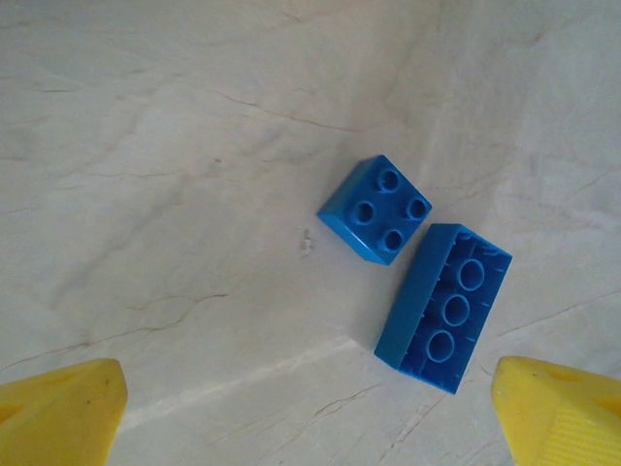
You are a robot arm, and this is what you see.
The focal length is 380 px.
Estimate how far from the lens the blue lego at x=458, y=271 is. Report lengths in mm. It's about 154 mm away.
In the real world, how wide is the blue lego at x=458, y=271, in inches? The blue lego at x=458, y=271: about 1.5 in.
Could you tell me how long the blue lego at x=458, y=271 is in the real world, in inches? Roughly 2.5 in at its longest.
